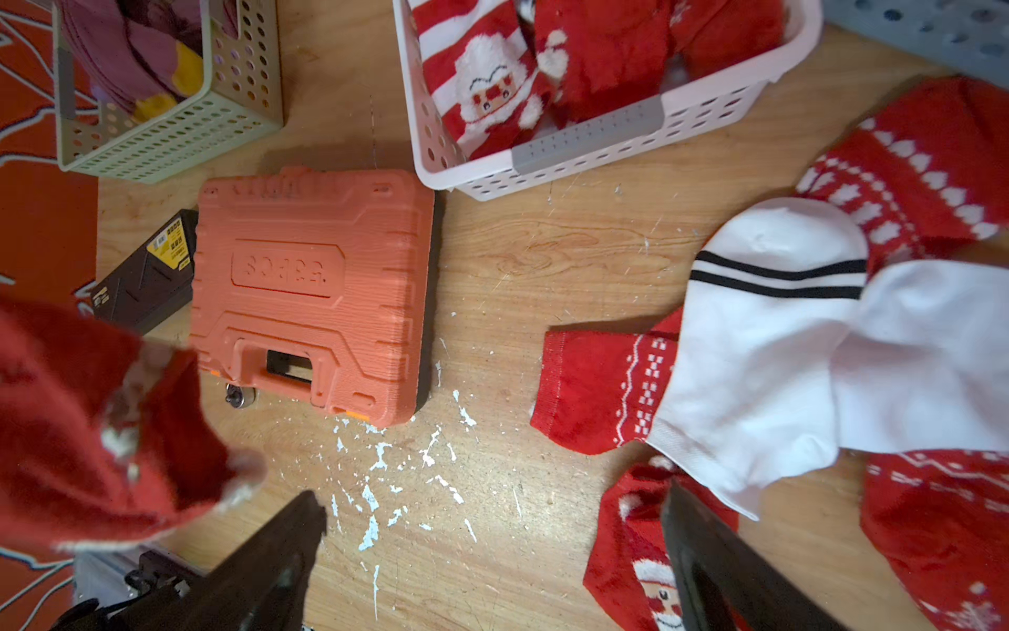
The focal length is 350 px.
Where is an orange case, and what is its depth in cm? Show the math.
Location: (310, 283)
Opposite edges: (300, 399), (319, 172)
Span in pixels = √((319 − 300)² + (399 − 172)²) = 228 px
True span ≈ 18.9 cm
Distance from the camera = focal length × true span / span in pixels = 350 × 18.9 / 228 = 29.0 cm
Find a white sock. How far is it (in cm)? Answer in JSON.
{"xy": [765, 355], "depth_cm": 19.8}
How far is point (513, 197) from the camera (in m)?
0.291
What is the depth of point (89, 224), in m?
0.577
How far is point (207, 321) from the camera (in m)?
0.355
